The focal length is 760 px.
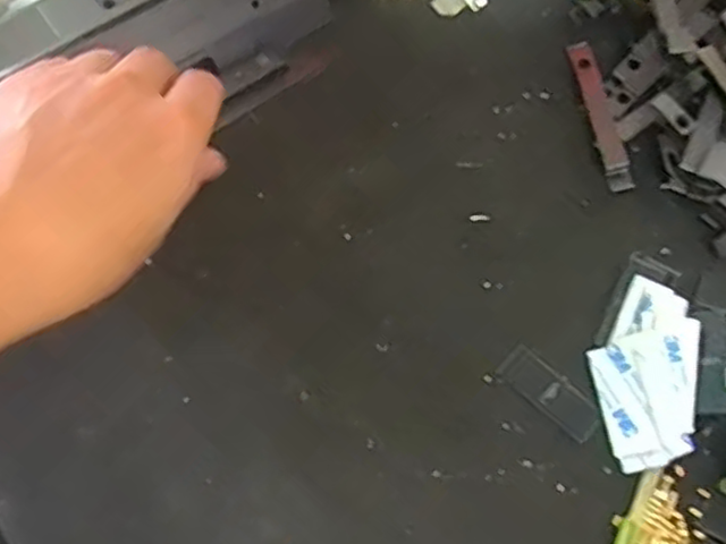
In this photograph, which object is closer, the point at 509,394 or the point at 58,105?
the point at 58,105

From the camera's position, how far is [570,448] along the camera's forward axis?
0.348 meters

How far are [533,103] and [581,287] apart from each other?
0.114 metres

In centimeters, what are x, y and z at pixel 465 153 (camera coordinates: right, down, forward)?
(5.6, -6.4, 41.6)

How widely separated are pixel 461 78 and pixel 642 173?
11.4 centimetres

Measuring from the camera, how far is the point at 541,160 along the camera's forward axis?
1.360ft

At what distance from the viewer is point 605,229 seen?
0.397 metres

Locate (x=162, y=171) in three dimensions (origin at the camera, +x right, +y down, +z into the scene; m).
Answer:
(-0.075, -0.038, 0.287)

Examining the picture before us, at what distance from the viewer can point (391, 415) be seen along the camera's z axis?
0.349m

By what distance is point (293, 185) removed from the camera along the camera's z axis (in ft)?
1.305

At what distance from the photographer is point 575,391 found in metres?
0.359

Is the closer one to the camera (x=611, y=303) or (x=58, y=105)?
(x=58, y=105)

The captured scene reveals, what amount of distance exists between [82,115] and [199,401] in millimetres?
136

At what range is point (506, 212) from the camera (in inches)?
15.70

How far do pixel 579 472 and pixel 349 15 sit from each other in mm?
279

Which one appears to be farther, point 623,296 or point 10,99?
point 623,296

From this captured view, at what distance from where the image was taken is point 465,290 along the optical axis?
0.379 m

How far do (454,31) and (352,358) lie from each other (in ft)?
0.687

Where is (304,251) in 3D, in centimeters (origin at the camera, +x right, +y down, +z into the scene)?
(-2.9, -1.1, 38.3)

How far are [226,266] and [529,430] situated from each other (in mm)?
163

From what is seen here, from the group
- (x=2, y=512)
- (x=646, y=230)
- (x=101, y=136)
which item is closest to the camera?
(x=101, y=136)

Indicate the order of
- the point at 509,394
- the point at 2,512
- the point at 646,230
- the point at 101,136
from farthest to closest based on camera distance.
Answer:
the point at 646,230
the point at 509,394
the point at 2,512
the point at 101,136

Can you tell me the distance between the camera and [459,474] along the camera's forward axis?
339 mm
